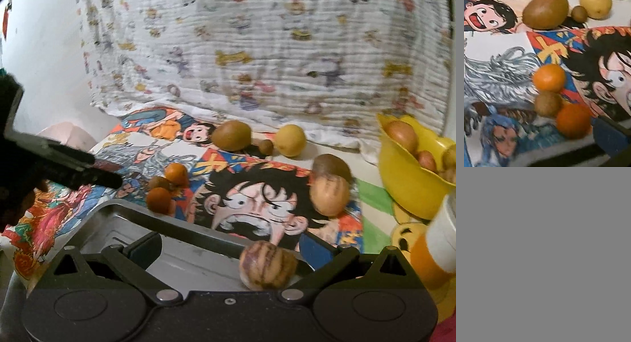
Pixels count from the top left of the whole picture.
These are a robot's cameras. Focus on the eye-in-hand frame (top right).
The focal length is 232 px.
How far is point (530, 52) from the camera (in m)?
0.30
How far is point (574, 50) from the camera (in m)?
0.32
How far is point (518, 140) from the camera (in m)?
0.20
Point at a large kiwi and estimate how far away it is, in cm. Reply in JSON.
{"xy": [545, 10], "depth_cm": 31.5}
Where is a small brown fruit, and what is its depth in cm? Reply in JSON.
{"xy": [548, 104], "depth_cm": 22.1}
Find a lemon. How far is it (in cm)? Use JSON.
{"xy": [595, 1], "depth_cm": 35.9}
